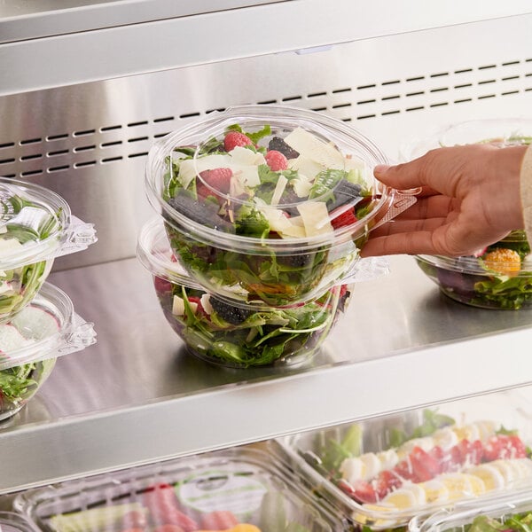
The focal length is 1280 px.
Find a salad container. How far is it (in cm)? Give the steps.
Pixel: (183, 498)
Edge pixels: (13, 504), (322, 501)
Apparent size = √((322 − 13)² + (504 − 501)²) = 309 px
Actual size ≈ 22.9 cm
Distance from the camera = focal length × actual size ÷ apparent size = 1280 × 22.9 ÷ 309 = 94.9 cm
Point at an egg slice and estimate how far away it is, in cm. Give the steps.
Pixel: (462, 485)
Edge pixels: (438, 478), (485, 488)
Apparent size = √((485 − 438)² + (488 − 478)²) = 48 px
Actual size ≈ 3.8 cm
Distance from the camera = focal length × actual size ÷ apparent size = 1280 × 3.8 ÷ 48 = 101.3 cm
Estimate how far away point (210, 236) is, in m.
0.670
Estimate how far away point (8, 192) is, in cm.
73.1
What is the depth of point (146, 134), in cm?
84.0
